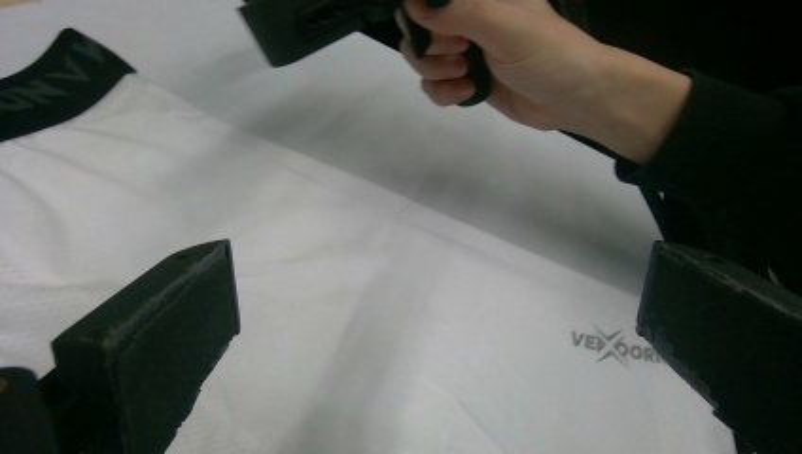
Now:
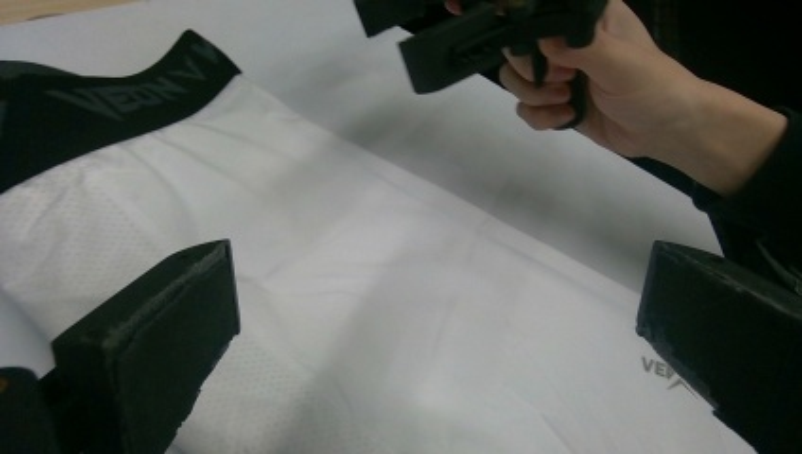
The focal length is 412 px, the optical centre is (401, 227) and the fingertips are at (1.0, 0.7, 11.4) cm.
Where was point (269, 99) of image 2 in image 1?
[168, 97]
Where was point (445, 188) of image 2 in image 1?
[362, 176]
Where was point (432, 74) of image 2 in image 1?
[284, 44]
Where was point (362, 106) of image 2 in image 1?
[269, 99]
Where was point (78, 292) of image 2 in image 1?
out of view
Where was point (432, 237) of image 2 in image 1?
[346, 227]
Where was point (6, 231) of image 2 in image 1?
out of view
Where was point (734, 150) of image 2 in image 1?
[643, 116]
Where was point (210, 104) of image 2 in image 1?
[96, 106]
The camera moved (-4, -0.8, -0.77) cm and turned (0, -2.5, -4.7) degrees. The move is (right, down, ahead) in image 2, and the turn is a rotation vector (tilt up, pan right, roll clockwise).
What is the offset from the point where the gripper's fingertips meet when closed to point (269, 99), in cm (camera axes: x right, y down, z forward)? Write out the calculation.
Match in image 1: (168, 97)
Lens distortion: small
Without the rotation = (168, 97) rotated by (0, 2.5, 4.7) degrees = (202, 82)
Shift in x = 202 − 269 = -67 px
Pixels from centre = 202 − 401 = -199 px
Depth = (focal length × move right − pixels from centre × move ahead) ÷ shift = (412 × (-4) − (-199) × (-0.77)) ÷ (-67) = (-1648 − 153.23) ÷ (-67) = -1801.23 ÷ (-67) = 26.9 cm
Right of the camera = (x − centre x) × depth ÷ focal length = (269 − 401) × 26.9 ÷ 412 = -8.6 cm
Down from the camera = (y − centre y) × depth ÷ focal length = (99 − 227) × 26.9 ÷ 412 = -8.4 cm
Offset = (right, down, depth) − fingertips = (-8.6, -8.4, 26.9) − (1.0, 0.7, 11.4) = (-9.6, -9.1, 15.5) cm
Would closing now pinch that exact spot? no
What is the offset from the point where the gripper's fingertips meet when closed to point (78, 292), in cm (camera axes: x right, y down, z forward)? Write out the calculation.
Match in image 1: out of view, so can't triangulate
Depth ≈ 14.9 cm
Right of the camera = (x − centre x) × depth ÷ focal length = (78 − 401) × 14.9 ÷ 412 = -11.7 cm
Down from the camera = (y − centre y) × depth ÷ focal length = (292 − 227) × 14.9 ÷ 412 = 2.4 cm
Offset = (right, down, depth) − fingertips = (-11.7, 2.4, 14.9) − (1.0, 0.7, 11.4) = (-12.7, 1.7, 3.5) cm
Would closing now pinch that exact spot? no
